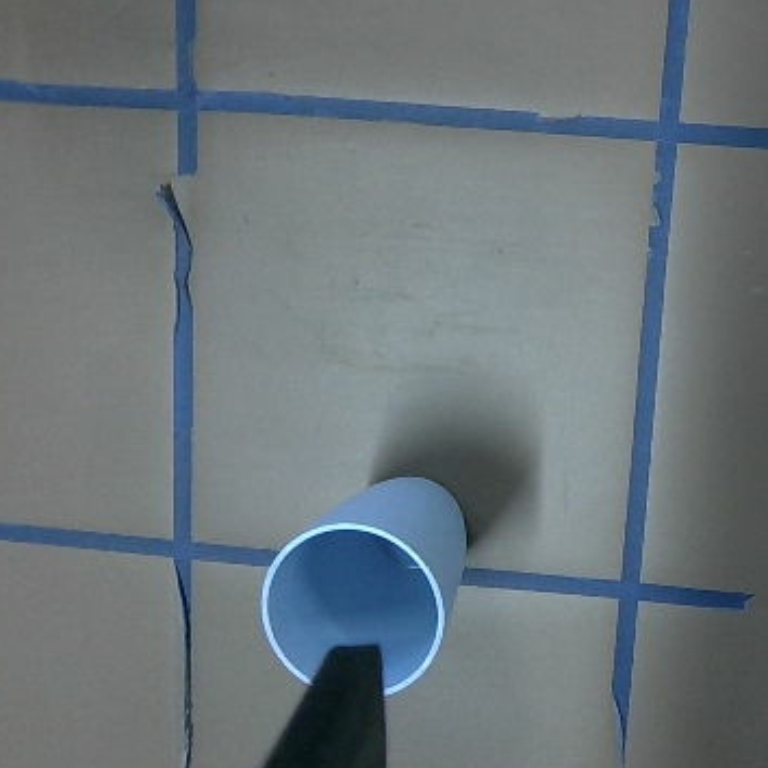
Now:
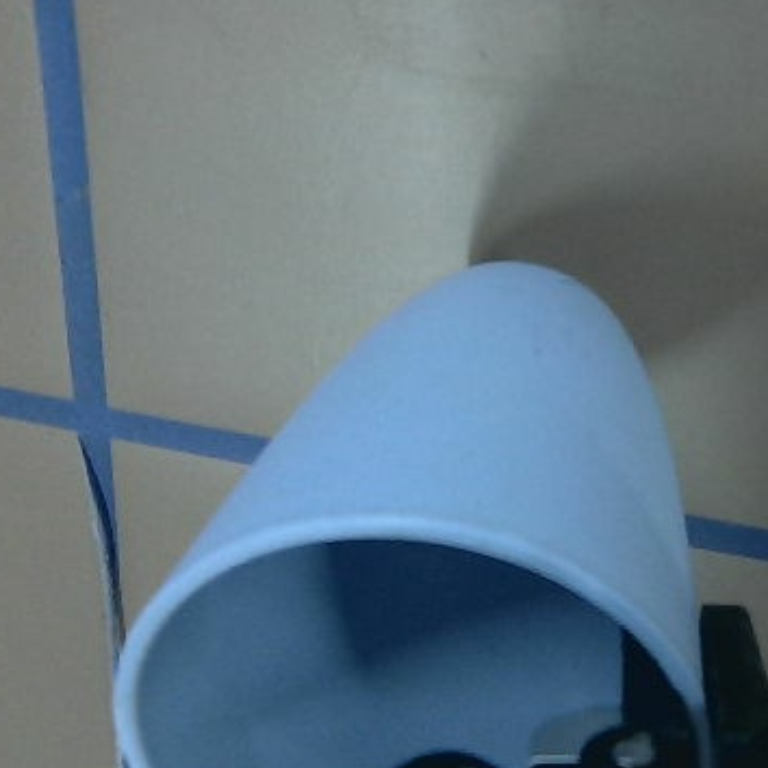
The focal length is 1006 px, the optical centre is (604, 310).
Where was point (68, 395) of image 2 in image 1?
[170, 537]
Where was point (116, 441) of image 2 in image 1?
[194, 560]
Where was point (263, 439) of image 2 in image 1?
[277, 551]
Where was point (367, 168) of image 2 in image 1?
[328, 409]
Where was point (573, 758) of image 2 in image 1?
on the gripper
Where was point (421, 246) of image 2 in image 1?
[354, 444]
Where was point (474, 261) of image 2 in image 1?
[379, 450]
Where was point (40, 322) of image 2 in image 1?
[160, 498]
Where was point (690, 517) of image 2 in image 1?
[493, 573]
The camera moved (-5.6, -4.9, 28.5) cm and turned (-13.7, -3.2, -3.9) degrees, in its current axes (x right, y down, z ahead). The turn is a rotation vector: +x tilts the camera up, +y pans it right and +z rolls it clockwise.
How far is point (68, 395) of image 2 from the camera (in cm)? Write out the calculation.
Same point in image 1: (170, 537)
Lens distortion: small
With the camera's turn undone = (170, 537) rotated by (13.7, 3.2, 3.9) degrees = (238, 264)
Shift in x = 238 - 68 = 170 px
Pixels from centre = 238 - 604 = -366 px
Depth = (focal length × move right - pixels from centre × move ahead) / shift = (1006 × (-5.6) - (-366) × 28.5) / 170 = (-5633.6 - (-10431)) / 170 = 4797.4 / 170 = 28.2 cm
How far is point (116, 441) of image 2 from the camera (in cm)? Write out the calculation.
Same point in image 1: (194, 560)
Lens distortion: small
With the camera's turn undone = (194, 560) rotated by (13.7, 3.2, 3.9) degrees = (261, 287)
Shift in y = 287 - 441 = -154 px
Pixels from centre = 287 - 310 = -23 px
Depth = (focal length × move down - pixels from centre × move ahead) / shift = (1006 × (-4.9) - (-23) × 28.5) / (-154) = (-4929.4 - (-655.5)) / (-154) = -4273.9 / (-154) = 27.8 cm
